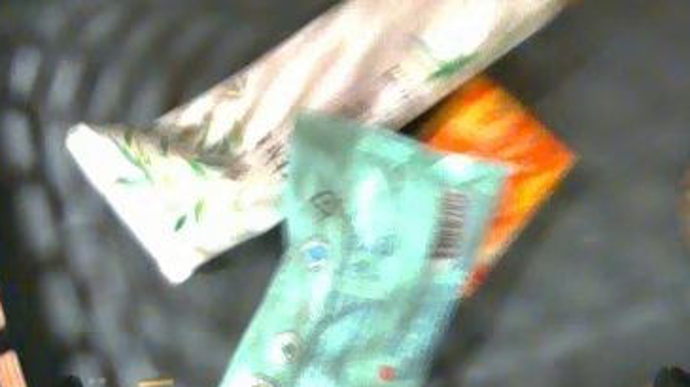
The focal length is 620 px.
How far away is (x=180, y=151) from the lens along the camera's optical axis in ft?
0.74

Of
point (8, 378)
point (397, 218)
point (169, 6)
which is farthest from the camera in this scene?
point (169, 6)

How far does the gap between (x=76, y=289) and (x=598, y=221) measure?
223 mm

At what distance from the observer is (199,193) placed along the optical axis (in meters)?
0.23

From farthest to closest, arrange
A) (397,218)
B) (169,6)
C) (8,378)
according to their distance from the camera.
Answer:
(169,6) > (8,378) > (397,218)

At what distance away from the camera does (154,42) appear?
25.5 centimetres

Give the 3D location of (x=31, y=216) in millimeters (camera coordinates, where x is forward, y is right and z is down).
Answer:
(254, -127, 9)

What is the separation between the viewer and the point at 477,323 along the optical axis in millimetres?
263

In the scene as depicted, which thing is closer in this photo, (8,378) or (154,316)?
(8,378)

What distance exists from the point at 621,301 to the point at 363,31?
6.39 inches

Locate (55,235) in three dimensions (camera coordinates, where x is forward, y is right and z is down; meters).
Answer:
(0.256, -0.118, 0.017)

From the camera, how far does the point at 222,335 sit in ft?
0.85

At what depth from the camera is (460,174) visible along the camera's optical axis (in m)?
0.21

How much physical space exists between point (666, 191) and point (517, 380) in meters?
0.11

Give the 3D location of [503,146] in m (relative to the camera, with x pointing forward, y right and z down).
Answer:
(0.237, 0.062, -0.018)

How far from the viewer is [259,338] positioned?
0.23m

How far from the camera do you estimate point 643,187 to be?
0.27 m

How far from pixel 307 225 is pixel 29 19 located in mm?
144

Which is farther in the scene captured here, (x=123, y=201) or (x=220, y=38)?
(x=220, y=38)

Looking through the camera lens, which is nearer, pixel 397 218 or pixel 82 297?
pixel 397 218

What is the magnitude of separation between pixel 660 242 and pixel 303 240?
163 millimetres

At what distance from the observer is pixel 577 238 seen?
10.41 inches

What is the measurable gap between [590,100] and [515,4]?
0.08 m
